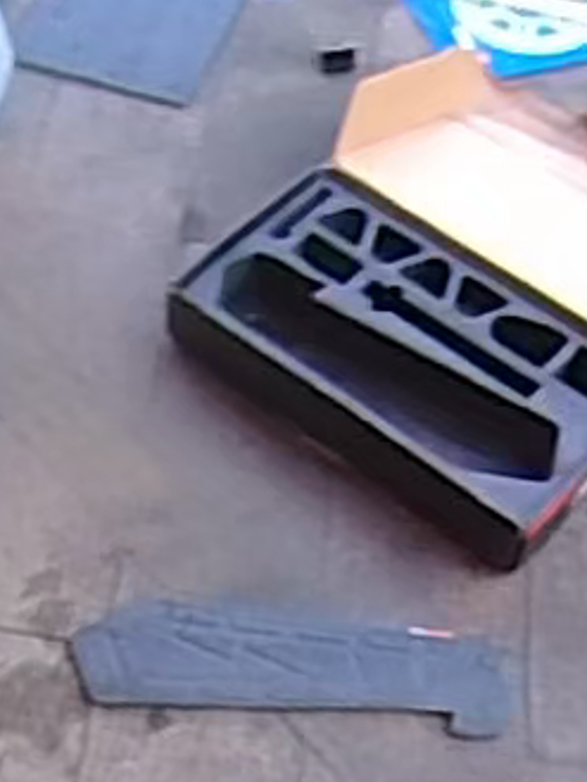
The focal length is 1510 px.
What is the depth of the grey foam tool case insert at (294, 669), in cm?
138.1
